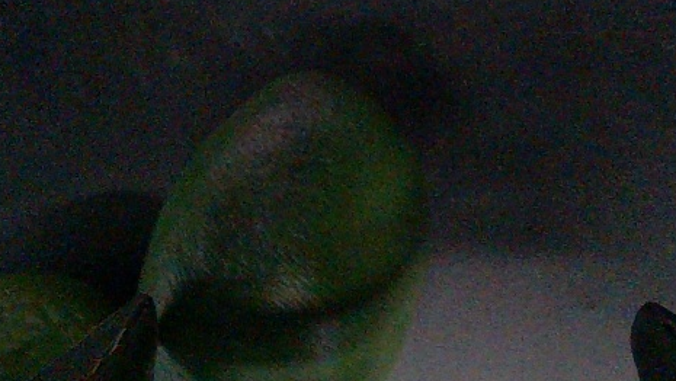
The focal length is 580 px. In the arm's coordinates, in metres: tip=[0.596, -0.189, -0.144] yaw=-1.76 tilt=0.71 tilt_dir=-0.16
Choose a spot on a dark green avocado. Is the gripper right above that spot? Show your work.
Dark green avocado: pixel (275, 300)
Going straight down, the gripper lands at: (390, 318)
Offset right in the picture ≈ -0.020 m
Offset up in the picture ≈ 0.002 m
Picture right, in the arm's axes = (cos(yaw), sin(yaw)) = (cos(-1.76), sin(-1.76)) = (-0.188, -0.982)
Picture up, in the arm's axes = (-sin(yaw), cos(yaw)) = (0.982, -0.188)
Move = offset right × picture right + offset up × picture up = -0.020 × (-0.188, -0.982) + 0.002 × (0.982, -0.188) = (0.006, 0.019) m
Goal = tip + move = (0.596, -0.189) + (0.006, 0.019) = (0.602, -0.170) m
Length of the move = √(0.006² + 0.019²) = 0.01992 m
Lined up (within 0.02 m)? 0.01992 < 0.02, so yes
